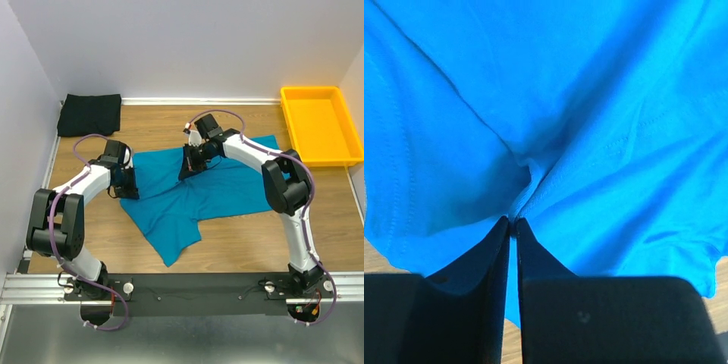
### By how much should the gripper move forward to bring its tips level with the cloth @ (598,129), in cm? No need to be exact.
3 cm.

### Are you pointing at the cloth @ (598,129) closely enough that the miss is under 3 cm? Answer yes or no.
No.

